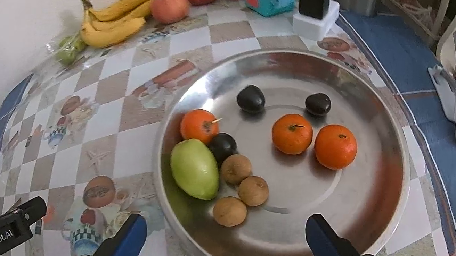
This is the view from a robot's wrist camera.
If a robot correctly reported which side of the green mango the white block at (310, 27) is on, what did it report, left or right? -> right
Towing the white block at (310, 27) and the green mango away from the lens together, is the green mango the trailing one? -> yes
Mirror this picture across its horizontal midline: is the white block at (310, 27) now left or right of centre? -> right
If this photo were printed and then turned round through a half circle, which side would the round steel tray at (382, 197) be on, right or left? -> left
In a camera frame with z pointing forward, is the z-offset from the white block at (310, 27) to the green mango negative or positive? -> negative
